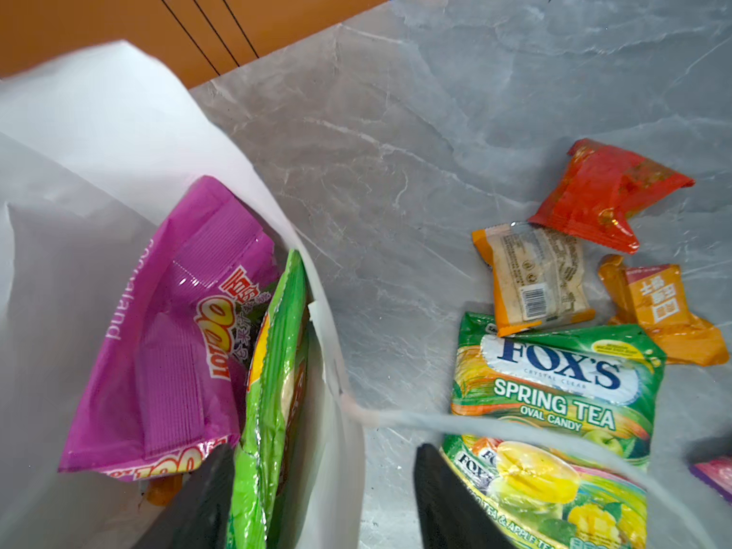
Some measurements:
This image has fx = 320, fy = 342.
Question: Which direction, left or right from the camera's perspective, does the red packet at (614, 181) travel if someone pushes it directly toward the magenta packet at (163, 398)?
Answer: left

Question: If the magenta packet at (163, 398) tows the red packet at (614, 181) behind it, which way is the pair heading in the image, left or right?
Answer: left

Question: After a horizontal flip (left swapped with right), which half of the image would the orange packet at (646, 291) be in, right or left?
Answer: left

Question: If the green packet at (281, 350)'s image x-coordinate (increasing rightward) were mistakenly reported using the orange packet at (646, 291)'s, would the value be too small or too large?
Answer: too large

